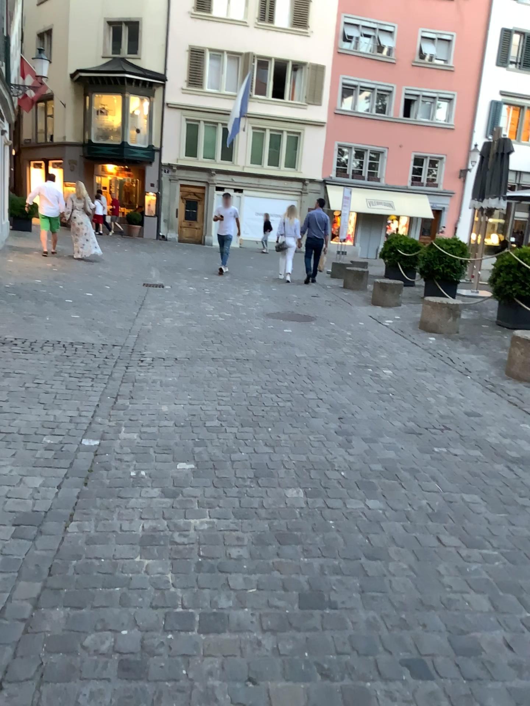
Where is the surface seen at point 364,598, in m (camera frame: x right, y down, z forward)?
(0.35, 0.88, 2.03)

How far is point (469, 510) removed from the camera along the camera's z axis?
9.07 feet

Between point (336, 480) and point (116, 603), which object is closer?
point (116, 603)

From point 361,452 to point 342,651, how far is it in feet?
5.34

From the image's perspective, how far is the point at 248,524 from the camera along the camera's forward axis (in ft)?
8.09

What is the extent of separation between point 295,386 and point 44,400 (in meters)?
1.80

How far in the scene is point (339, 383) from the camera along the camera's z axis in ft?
15.3

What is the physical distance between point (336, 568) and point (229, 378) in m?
2.48

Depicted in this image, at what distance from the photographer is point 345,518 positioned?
2572 millimetres

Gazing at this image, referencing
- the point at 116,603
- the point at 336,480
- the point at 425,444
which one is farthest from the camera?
the point at 425,444

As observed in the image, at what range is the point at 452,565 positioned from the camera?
2291mm

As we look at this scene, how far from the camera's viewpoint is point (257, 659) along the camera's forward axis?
1.71 m

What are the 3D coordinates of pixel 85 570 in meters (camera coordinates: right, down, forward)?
(-0.64, 0.81, 2.10)

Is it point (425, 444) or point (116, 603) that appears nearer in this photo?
point (116, 603)

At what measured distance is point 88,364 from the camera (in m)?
4.67

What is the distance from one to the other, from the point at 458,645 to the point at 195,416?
2180 millimetres

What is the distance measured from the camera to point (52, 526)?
2371 millimetres

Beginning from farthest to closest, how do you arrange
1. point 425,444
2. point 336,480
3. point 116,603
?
1. point 425,444
2. point 336,480
3. point 116,603

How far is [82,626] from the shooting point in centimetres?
182

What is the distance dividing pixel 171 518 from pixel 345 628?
907 millimetres

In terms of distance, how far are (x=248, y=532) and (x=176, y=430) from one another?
1176 millimetres

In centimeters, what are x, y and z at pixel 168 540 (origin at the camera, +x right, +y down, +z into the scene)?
(-38, 77, 231)

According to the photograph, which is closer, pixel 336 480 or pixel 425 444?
pixel 336 480
